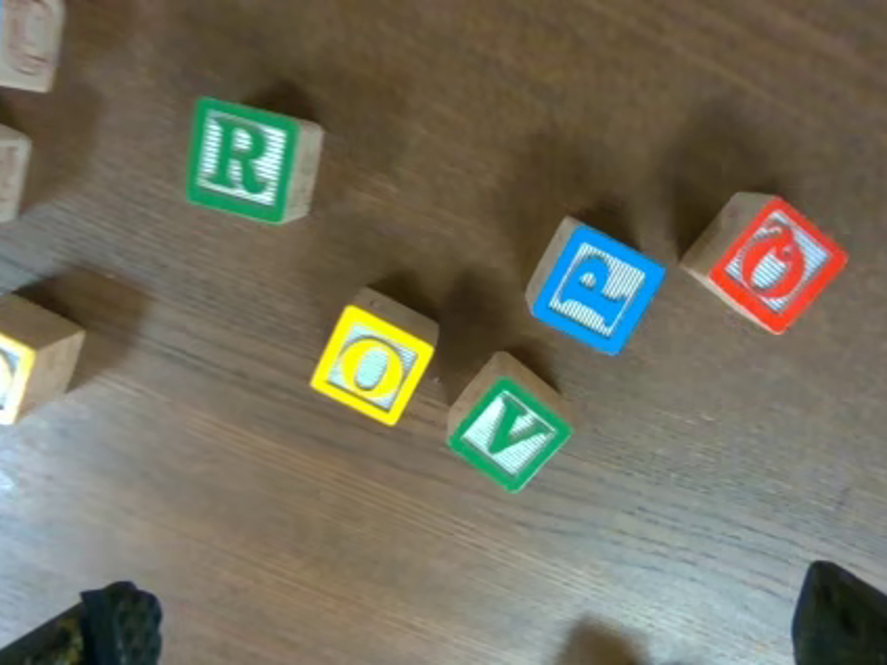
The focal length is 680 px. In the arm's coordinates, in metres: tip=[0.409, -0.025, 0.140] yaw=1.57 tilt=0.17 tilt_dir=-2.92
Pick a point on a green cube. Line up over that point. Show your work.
Green cube: pixel (511, 429)
Spot straight below the gripper: (468, 352)
Error right in the picture: about 0.014 m
Error up in the picture: about -0.017 m
Picture right, in the arm's axes = (cos(yaw), sin(yaw)) = (cos(1.57), sin(1.57)) = (0.001, 1.000)
Picture up, in the arm's axes = (-sin(yaw), cos(yaw)) = (-1.000, 0.001)
Move = error right * picture right + error up * picture up = 0.014 * (0.001, 1.000) + (-0.017) * (-1.000, 0.001) = (0.017, 0.014) m
Target = tip + move = (0.409, -0.025) + (0.017, 0.014) = (0.426, -0.011) m
Length of the move = sqrt(0.017^2 + 0.014^2) = 0.022 m
Already lined up (within 0.02 m)? 0.022 >= 0.02, so no
